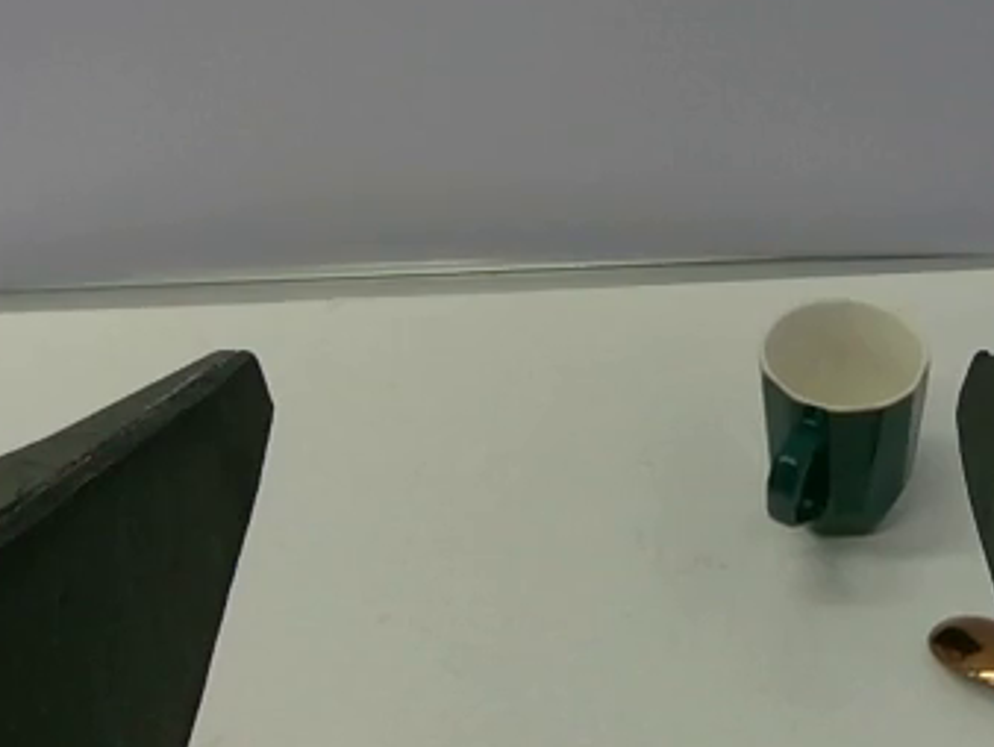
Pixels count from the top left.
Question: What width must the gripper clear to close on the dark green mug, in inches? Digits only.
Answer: 2.9

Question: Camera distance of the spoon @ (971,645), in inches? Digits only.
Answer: 21.9

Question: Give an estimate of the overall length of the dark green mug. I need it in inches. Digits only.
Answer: 4.8

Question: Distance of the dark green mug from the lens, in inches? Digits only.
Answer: 22.9

